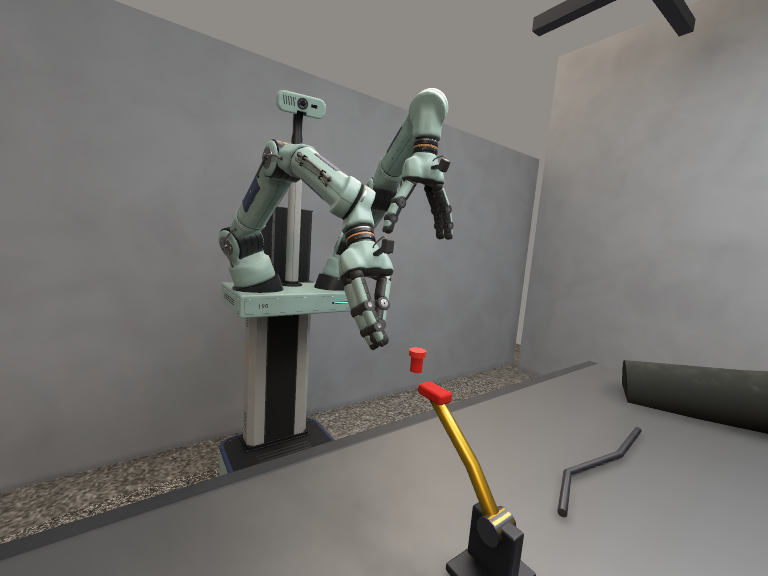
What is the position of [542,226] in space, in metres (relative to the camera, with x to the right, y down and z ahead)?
(1.582, -0.614, 3.389)

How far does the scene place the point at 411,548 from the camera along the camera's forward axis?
1.681 feet

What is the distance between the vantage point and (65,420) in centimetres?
161.4

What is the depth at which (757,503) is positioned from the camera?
668 millimetres

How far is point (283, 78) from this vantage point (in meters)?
1.95

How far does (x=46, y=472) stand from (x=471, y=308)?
2999 mm

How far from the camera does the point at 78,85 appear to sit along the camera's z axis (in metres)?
1.47

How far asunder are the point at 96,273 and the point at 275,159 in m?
1.32

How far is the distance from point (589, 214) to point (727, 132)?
3.173 feet

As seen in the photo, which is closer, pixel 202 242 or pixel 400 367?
pixel 202 242

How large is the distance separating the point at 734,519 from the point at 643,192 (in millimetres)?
2793

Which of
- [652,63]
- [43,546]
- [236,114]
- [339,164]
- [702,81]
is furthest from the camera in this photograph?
[652,63]

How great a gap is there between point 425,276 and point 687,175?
2.04 metres

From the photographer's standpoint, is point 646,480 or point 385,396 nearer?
point 646,480

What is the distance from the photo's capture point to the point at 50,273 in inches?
59.38

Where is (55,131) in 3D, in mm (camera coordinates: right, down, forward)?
(-1404, -669, 1451)

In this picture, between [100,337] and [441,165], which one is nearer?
[441,165]

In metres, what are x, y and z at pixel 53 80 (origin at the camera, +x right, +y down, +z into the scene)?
(-1.387, -0.871, 1.425)

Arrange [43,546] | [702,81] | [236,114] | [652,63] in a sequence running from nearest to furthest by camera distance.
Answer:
[43,546] < [236,114] < [702,81] < [652,63]

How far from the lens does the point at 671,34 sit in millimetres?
2549

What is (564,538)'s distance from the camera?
55.1cm

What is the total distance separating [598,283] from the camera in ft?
9.79

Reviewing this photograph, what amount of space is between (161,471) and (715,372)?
92.41 inches
